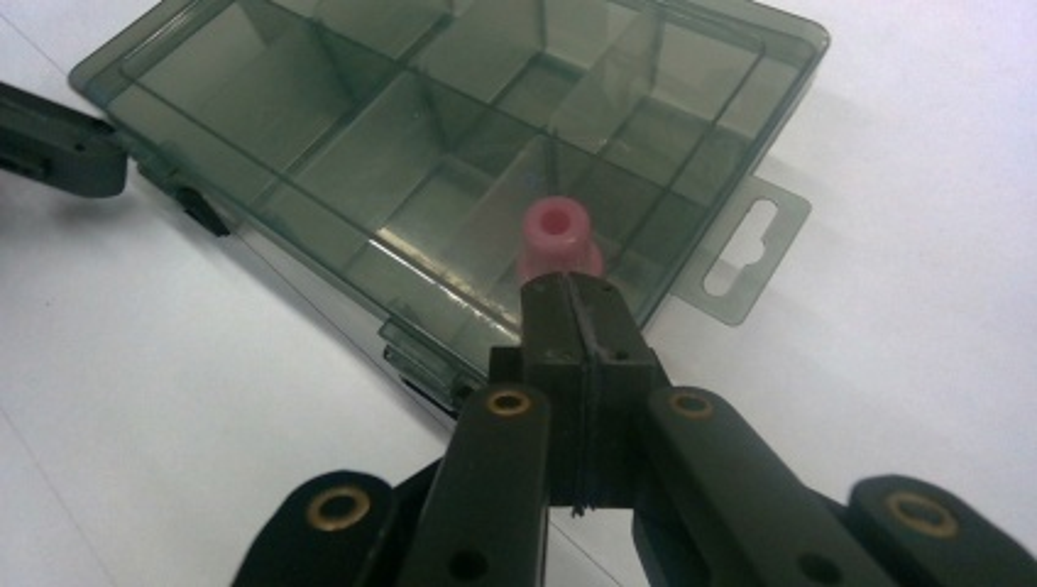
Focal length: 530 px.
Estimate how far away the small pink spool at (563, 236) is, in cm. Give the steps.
Physical span ≈ 1.7 cm
Edges: (523, 241), (591, 234)
Span in the image = √((591 − 523)² + (241 − 234)²) = 68 px
Depth = focal length × physical span / span in the image = 530 × 1.7 / 68 = 13.2 cm
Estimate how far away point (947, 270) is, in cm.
16.2
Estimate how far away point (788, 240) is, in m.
0.133
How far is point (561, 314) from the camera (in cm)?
9.4
